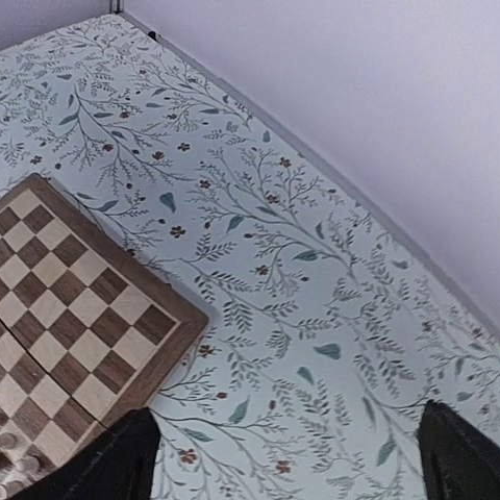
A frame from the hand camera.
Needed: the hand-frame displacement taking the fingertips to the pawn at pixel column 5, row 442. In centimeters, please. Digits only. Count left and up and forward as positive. 24.1, -15.6, 5.8
